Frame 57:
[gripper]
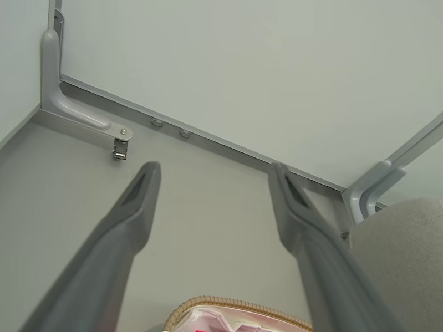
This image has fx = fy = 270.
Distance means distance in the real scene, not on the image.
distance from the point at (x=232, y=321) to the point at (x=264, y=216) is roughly 0.376 m
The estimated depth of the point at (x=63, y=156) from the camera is 0.604 m.
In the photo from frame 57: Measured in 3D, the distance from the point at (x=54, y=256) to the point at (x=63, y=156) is 0.239 m.
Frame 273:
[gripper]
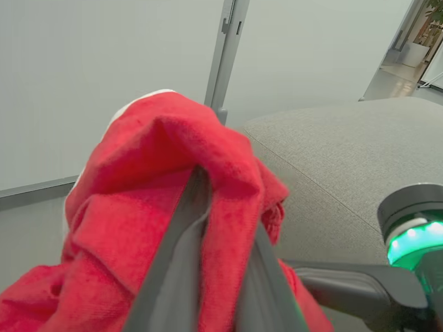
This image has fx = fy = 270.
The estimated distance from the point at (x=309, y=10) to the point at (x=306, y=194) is 0.676 m.
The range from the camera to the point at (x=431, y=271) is 0.113 m.
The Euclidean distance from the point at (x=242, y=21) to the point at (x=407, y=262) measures 0.742 m.
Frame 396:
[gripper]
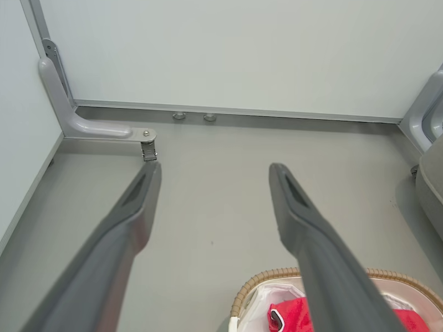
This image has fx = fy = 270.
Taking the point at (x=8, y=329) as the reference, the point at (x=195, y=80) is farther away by 0.261 m.
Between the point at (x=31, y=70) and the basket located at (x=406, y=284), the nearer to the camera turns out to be the basket located at (x=406, y=284).
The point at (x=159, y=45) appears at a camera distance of 0.591 m.
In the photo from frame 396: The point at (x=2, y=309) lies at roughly 0.419 m from the camera.
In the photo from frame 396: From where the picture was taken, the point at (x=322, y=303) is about 0.069 m away.
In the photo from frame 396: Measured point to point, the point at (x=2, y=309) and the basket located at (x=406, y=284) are 0.623 m apart.
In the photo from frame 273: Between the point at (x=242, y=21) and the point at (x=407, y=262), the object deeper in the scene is the point at (x=242, y=21).
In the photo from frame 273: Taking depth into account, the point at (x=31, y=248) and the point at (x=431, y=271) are 0.703 m apart.
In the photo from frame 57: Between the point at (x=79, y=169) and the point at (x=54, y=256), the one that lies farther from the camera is the point at (x=79, y=169).
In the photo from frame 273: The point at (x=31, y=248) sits 0.577 m from the camera.
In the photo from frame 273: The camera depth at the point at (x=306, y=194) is 0.462 m.
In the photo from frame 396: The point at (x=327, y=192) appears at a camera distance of 0.674 m.
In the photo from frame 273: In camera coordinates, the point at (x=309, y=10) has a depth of 0.847 m.
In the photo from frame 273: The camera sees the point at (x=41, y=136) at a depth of 0.573 m.
